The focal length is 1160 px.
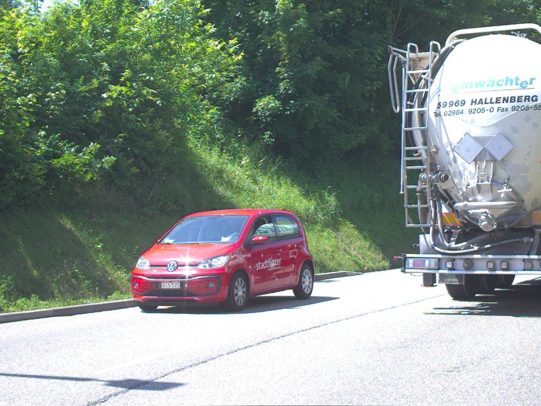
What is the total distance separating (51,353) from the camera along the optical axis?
40.6 feet

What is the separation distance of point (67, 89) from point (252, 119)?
11221 mm

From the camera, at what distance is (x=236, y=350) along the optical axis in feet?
41.2

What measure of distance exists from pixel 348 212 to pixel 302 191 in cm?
156

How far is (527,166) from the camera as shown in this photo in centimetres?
1479

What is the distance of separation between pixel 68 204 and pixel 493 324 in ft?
30.1

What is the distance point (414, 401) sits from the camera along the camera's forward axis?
928 centimetres

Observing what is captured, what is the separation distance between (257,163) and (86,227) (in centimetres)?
878

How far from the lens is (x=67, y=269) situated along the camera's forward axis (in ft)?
61.9

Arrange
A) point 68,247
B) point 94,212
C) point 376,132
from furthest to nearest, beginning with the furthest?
point 376,132 → point 94,212 → point 68,247

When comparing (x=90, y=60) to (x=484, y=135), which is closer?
(x=484, y=135)

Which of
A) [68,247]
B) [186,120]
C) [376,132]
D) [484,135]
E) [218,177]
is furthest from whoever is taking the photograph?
[376,132]

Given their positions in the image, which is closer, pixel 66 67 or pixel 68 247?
pixel 68 247

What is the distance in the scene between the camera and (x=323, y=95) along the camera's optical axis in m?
33.6

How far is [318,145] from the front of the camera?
105ft

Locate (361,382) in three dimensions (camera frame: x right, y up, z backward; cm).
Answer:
(80, -157, -1018)

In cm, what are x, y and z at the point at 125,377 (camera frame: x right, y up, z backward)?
(-133, -159, -1070)

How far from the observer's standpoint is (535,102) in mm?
14744

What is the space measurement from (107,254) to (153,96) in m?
4.06

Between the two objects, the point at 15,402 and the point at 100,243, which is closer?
the point at 15,402

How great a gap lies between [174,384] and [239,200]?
16.6 meters

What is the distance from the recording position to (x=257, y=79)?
1242 inches

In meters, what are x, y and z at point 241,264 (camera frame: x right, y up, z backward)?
(-0.42, -0.88, -16.69)
